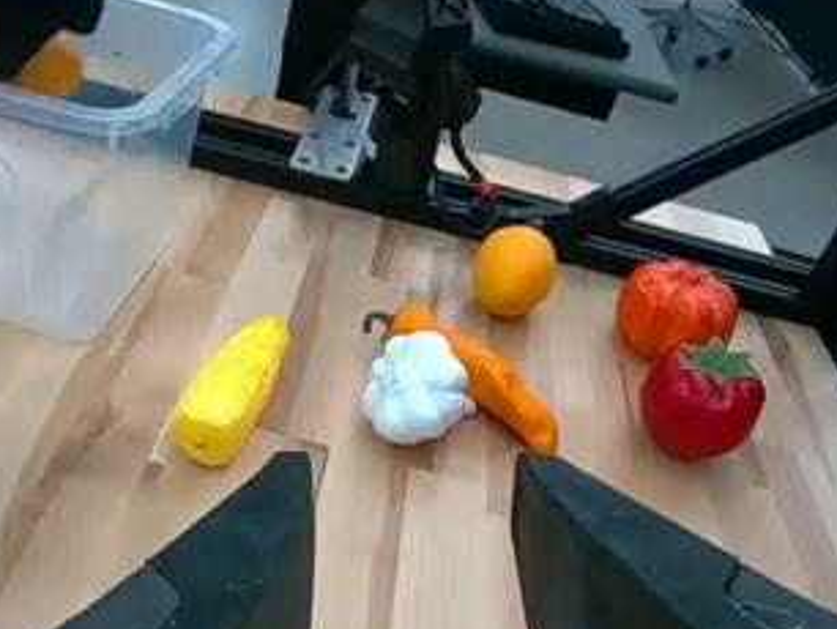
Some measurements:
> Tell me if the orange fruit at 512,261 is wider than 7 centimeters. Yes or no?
No
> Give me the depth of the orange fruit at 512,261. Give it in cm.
60.0
